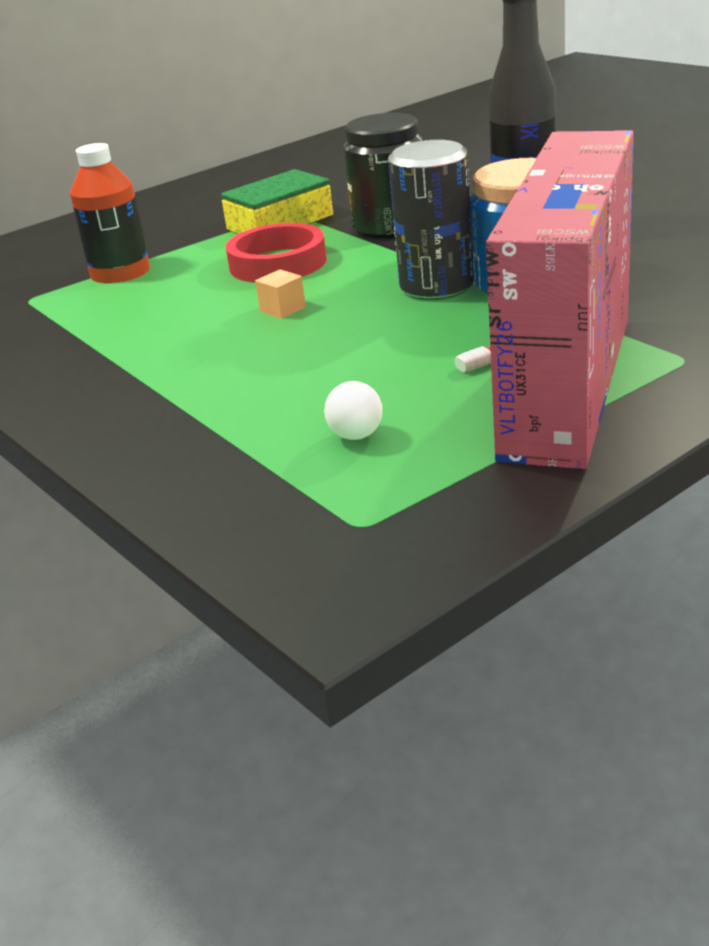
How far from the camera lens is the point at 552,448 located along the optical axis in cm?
69.6

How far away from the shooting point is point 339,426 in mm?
740

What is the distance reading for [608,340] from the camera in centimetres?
75.5

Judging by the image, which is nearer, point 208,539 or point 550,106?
point 208,539

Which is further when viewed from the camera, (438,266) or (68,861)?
(68,861)

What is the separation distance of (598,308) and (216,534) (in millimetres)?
277

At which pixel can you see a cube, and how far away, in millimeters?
(281, 294), 941 millimeters

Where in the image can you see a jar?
[373, 168]

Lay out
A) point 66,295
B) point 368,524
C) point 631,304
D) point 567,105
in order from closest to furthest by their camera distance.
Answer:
point 368,524 → point 631,304 → point 66,295 → point 567,105

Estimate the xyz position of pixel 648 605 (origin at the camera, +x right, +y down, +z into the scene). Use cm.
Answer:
(43.4, 19.6, 161.5)

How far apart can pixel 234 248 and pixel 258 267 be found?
0.138ft

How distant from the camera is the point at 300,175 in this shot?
1.17 metres

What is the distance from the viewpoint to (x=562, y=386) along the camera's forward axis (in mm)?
670

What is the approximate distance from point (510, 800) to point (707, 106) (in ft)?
2.94

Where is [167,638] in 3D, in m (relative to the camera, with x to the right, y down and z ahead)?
(-0.282, 0.250, 1.650)

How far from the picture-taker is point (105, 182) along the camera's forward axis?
1022mm

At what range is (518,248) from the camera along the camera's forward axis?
0.63 meters

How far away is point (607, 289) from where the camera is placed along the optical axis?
724mm

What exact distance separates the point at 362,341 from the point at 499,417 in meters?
0.23
